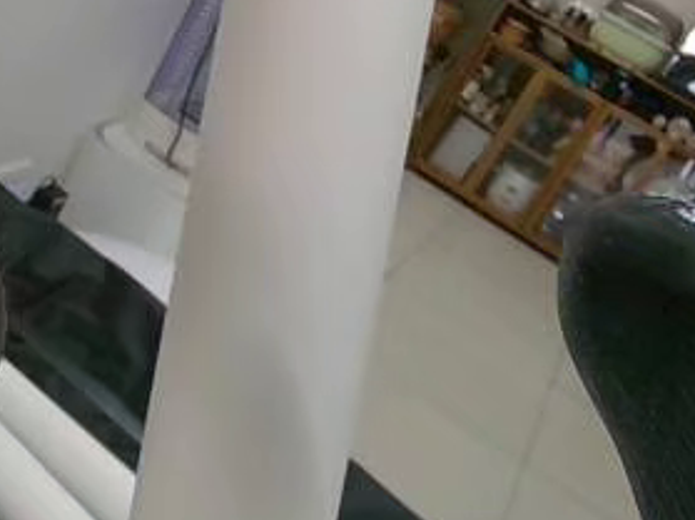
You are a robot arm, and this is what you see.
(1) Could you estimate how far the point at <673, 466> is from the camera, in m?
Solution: 0.087
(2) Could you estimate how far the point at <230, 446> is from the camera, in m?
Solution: 0.114
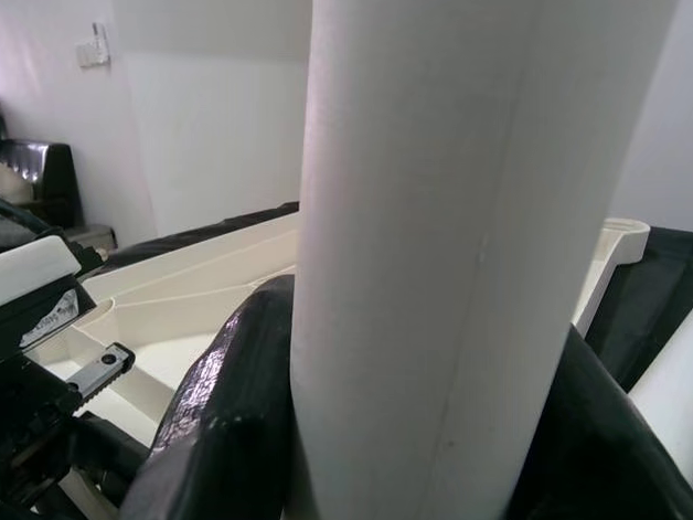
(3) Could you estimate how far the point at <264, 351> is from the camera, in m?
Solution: 0.062
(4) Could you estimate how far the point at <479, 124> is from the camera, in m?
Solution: 0.049
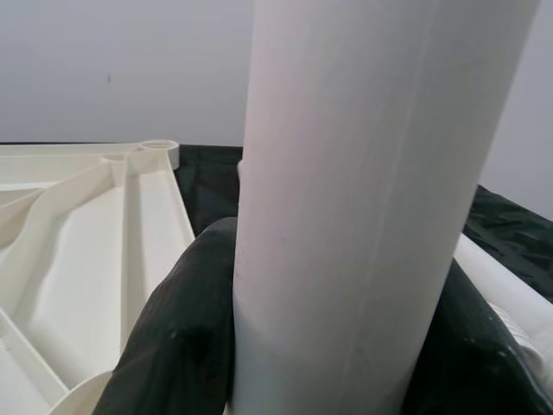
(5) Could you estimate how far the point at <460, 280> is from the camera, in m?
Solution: 0.062
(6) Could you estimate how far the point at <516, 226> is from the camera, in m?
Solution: 0.438
